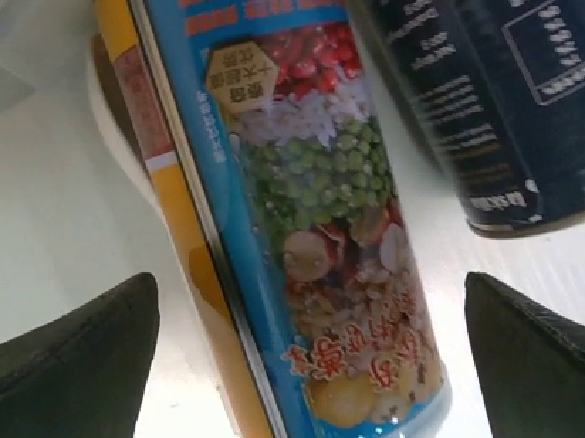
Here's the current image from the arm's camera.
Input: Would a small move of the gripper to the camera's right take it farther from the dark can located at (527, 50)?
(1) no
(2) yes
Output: 1
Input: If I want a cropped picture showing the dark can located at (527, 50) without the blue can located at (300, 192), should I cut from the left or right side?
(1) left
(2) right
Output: 1
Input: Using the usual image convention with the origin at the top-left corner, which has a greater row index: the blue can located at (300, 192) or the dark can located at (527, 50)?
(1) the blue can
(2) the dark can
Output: 1
